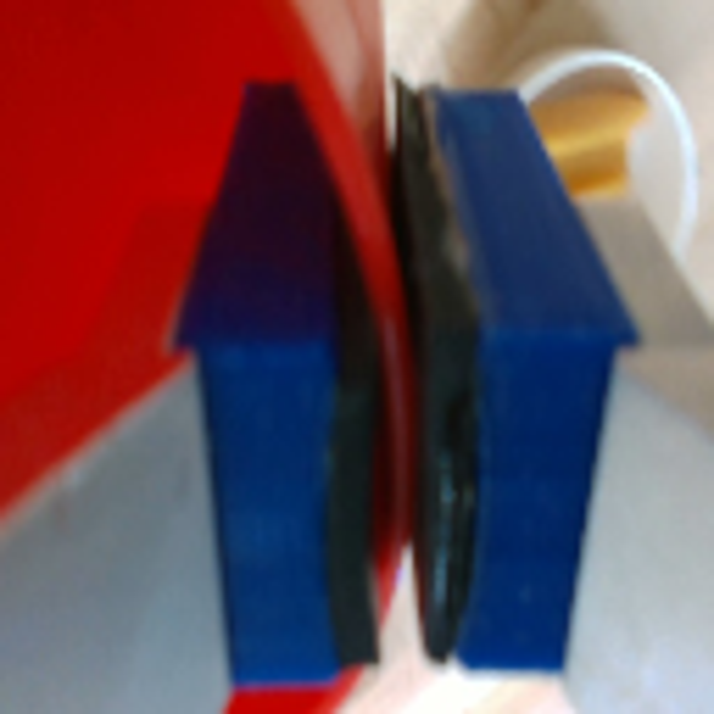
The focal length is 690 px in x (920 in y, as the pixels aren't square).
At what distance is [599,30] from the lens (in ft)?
1.080

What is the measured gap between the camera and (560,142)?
31.9 cm

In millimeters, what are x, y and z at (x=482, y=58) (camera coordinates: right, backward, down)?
(60, -332, -106)

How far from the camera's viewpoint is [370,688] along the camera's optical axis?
50.8 cm

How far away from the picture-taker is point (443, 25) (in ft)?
1.064

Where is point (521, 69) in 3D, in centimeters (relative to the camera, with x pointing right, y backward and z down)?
(7.6, -32.0, -9.9)

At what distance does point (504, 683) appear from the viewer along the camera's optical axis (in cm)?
51.7

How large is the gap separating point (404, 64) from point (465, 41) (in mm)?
30

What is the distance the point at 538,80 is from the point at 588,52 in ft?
0.071

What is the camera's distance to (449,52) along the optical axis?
1.081ft

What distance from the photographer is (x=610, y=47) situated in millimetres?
333

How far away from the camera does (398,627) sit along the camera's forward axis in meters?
0.485

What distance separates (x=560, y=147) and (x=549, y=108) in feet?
0.049

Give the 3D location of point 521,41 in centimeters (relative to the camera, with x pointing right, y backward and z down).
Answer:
(7.7, -32.9, -11.1)

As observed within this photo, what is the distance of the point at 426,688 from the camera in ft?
1.684
